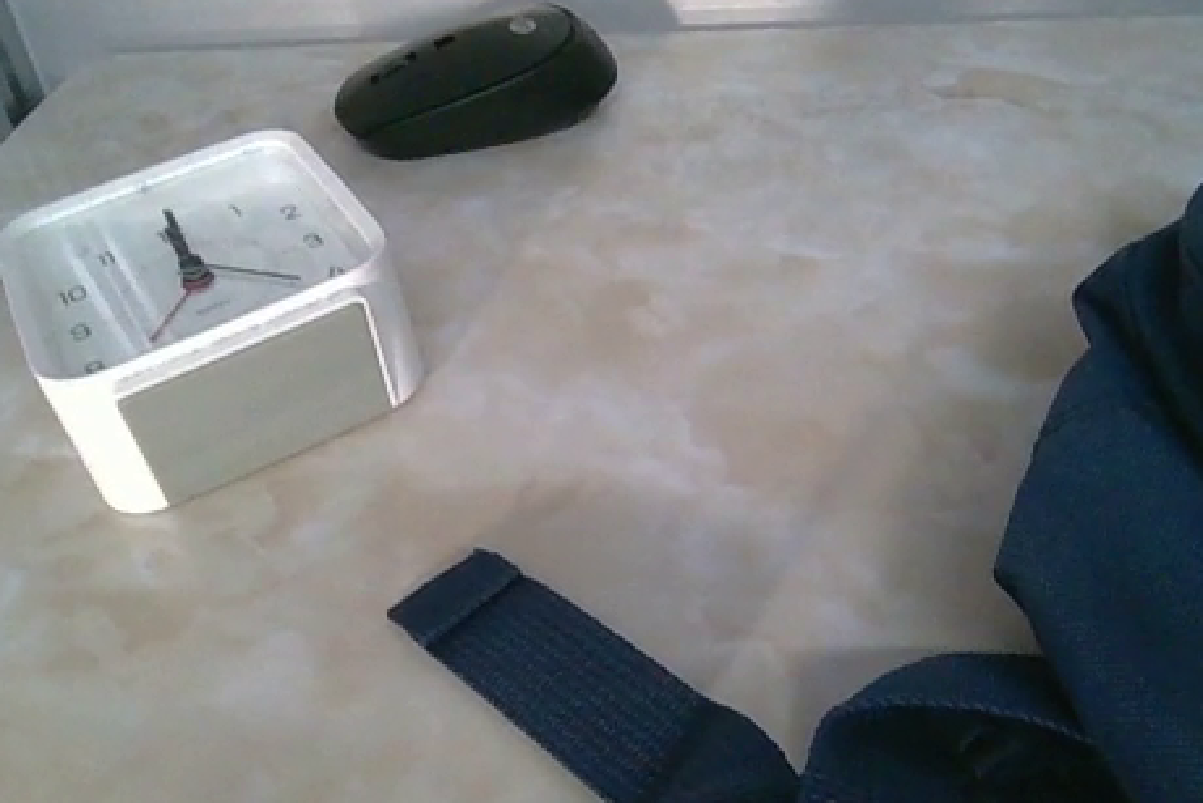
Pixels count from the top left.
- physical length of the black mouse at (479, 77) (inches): 3.8
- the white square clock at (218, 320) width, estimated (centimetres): 7.9
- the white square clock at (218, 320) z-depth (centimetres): 23.7
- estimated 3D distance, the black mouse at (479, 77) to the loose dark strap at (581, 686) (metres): 0.231
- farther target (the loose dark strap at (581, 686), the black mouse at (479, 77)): black mouse
